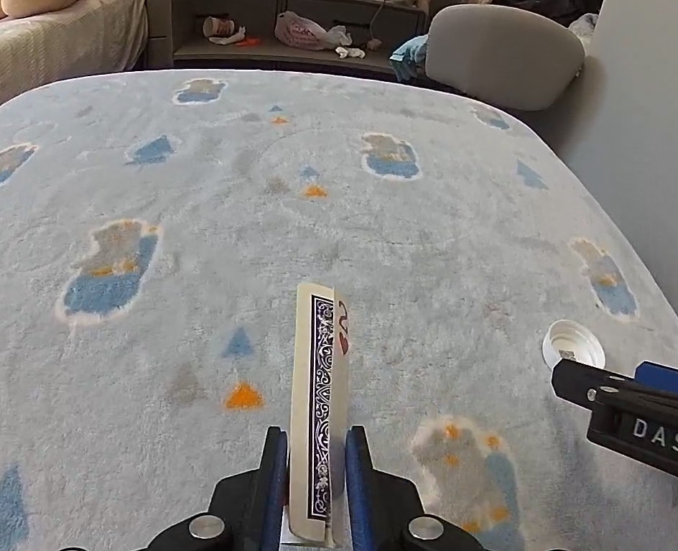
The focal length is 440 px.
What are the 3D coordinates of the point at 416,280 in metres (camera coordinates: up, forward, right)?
(-0.002, 0.256, 0.045)

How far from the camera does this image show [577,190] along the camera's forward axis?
1.345 feet

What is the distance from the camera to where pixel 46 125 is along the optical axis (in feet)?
1.199

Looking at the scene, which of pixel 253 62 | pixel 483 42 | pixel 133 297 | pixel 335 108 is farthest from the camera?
pixel 253 62

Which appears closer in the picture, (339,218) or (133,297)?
(133,297)

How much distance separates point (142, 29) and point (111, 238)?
1306 mm

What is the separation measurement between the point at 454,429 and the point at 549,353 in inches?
3.07

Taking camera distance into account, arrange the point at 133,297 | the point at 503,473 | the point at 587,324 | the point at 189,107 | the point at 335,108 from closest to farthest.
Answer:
the point at 503,473, the point at 133,297, the point at 587,324, the point at 189,107, the point at 335,108

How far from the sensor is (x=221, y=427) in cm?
16.9

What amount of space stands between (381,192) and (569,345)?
0.170m

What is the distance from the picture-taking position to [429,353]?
21.6 cm

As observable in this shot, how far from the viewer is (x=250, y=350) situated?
20.1 centimetres

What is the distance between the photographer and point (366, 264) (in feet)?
0.853

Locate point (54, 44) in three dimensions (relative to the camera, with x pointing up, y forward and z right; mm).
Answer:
(521, 700, -580)

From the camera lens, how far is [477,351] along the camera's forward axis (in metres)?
0.223

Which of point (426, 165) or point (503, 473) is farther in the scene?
point (426, 165)

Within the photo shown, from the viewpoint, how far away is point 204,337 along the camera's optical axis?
20.2 cm

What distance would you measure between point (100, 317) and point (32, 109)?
377 mm

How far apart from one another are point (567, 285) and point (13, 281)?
0.358m

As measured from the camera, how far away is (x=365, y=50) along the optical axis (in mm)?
1237

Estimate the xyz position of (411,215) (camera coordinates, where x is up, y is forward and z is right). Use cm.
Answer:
(4.3, 30.7, 5.1)

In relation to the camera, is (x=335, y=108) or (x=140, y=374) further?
(x=335, y=108)

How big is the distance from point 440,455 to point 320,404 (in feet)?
0.275
